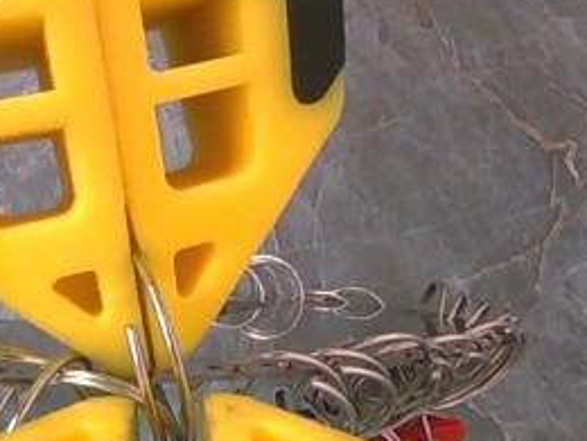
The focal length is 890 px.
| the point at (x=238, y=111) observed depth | 96 mm. |
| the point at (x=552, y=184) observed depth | 256 mm. |
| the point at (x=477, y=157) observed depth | 259 mm. |
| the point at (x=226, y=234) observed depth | 98 mm. |
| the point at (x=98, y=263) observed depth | 93 mm. |
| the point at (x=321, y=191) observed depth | 253 mm. |
